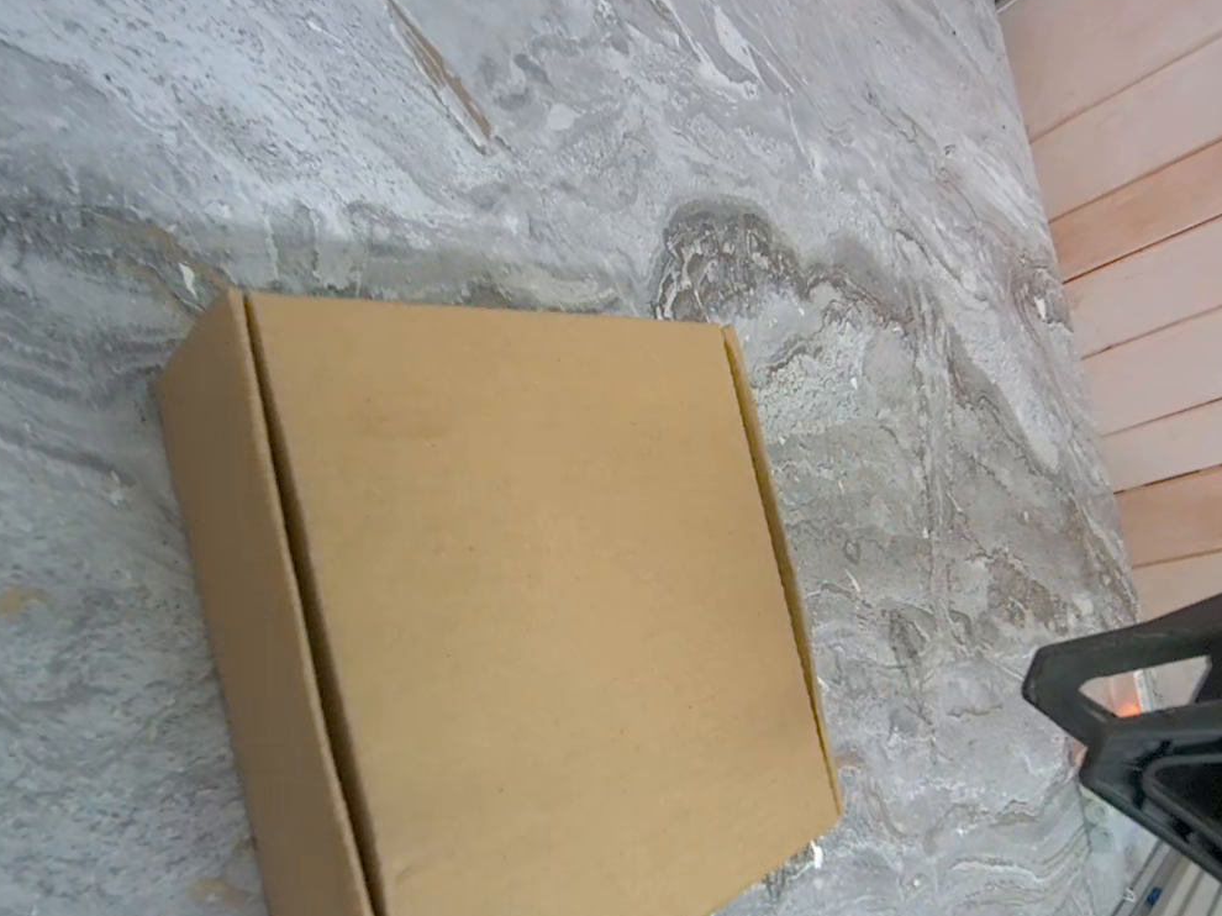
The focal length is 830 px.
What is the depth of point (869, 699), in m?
0.37
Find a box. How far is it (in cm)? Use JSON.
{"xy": [500, 599], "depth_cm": 17.7}
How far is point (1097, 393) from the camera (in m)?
0.74
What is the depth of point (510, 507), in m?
0.18
